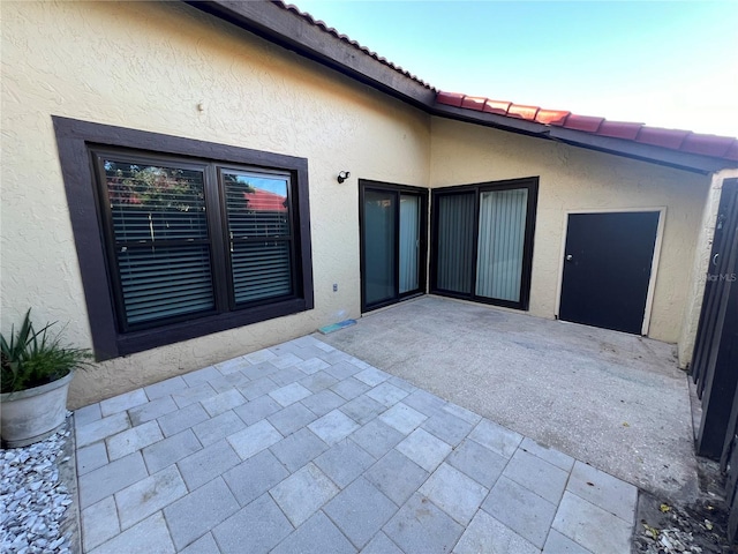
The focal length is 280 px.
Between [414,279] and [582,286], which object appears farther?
[414,279]

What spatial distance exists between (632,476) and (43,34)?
5.03 m

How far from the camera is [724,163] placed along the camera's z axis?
258cm

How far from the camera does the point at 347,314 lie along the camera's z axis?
4.55m

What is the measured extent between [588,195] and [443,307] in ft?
8.97

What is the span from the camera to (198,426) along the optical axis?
2.20m

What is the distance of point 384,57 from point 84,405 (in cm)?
502

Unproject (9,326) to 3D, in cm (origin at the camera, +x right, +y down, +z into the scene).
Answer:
(-272, 37, 215)

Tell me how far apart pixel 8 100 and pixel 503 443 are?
14.0 feet

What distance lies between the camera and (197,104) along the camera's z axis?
284 centimetres

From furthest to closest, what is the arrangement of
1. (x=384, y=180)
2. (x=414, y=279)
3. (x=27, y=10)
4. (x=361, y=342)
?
(x=414, y=279), (x=384, y=180), (x=361, y=342), (x=27, y=10)

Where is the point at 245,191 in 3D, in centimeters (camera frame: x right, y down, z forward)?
(-146, -101, 336)

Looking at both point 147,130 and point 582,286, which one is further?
point 582,286

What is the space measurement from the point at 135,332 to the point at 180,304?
0.45m

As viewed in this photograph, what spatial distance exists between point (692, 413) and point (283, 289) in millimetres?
4208

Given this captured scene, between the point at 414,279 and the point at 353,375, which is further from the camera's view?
the point at 414,279

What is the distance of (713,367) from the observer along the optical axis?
187 cm

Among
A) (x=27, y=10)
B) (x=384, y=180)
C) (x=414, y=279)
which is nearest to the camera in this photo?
(x=27, y=10)

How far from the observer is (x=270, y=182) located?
3551 mm

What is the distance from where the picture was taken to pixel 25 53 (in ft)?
6.75

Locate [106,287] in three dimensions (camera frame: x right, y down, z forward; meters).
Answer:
(-2.31, 0.10, 2.51)

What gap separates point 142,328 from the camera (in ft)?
9.11

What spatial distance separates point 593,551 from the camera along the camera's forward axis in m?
1.32
